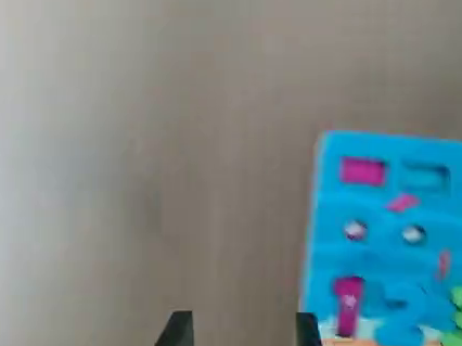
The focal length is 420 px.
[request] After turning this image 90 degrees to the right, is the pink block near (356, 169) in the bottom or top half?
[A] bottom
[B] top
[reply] [A] bottom
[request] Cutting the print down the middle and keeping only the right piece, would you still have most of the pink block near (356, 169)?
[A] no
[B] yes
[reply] [B] yes
